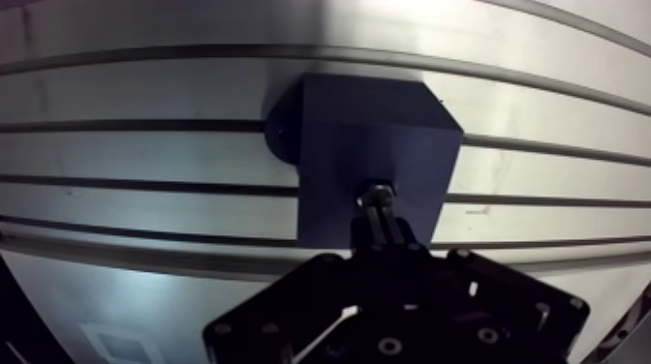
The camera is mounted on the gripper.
Would you say the dark blue block at column 373, row 136 lies more than 30 cm from where the camera is?
No.

Can you tell if pixel column 185, row 310 is more than 10 cm away from the camera?
Yes.

how far away is pixel column 253, row 107 from the camera in this shot
Roughly 22.6 cm from the viewpoint.

Does pixel column 170, row 80 sit beyond the 9.8 cm mark from the camera?
Yes.

